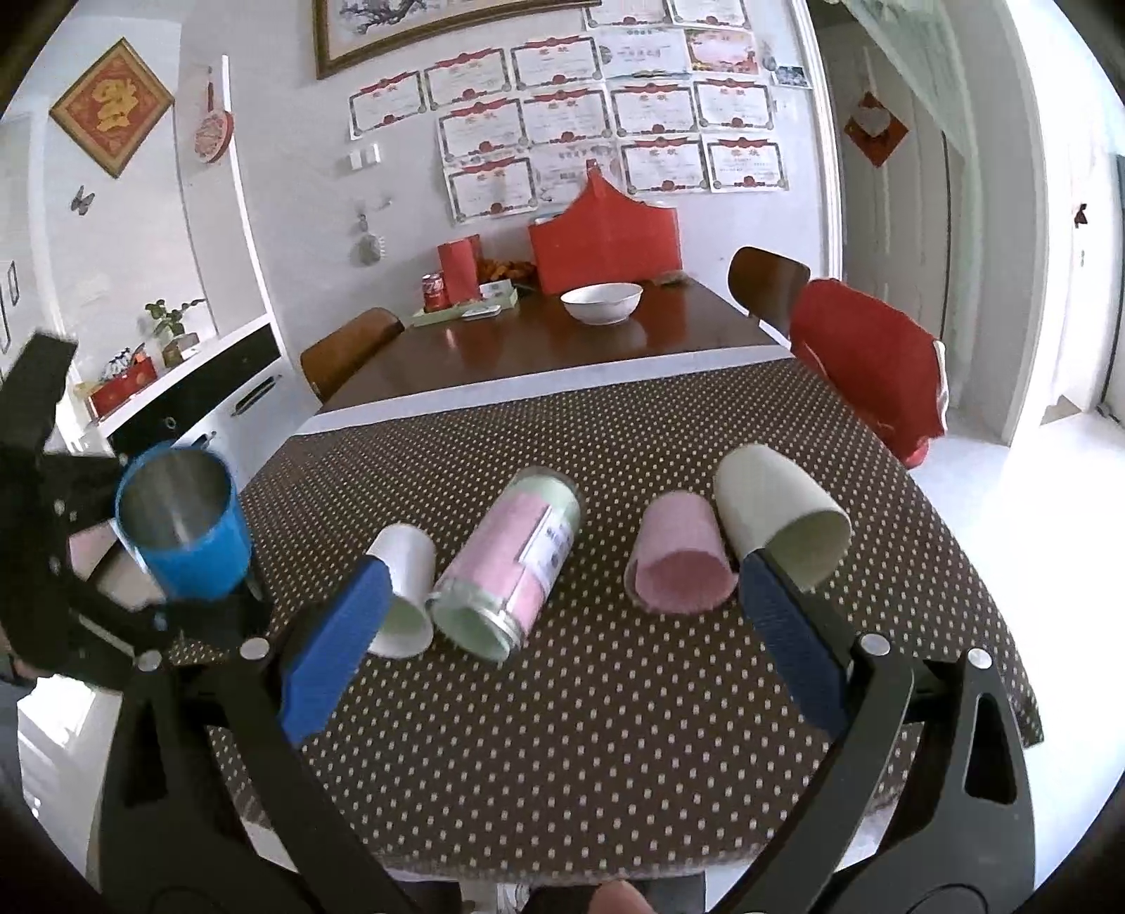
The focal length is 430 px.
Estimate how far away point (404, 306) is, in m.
1.391
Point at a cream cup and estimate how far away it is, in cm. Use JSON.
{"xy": [777, 520], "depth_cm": 23.5}
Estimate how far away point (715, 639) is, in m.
0.248
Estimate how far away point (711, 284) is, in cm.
132.6
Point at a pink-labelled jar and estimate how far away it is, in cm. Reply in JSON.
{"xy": [509, 562], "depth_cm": 26.0}
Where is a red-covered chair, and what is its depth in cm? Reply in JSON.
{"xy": [868, 366], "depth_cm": 53.4}
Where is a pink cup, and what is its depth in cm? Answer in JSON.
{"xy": [678, 558], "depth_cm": 26.0}
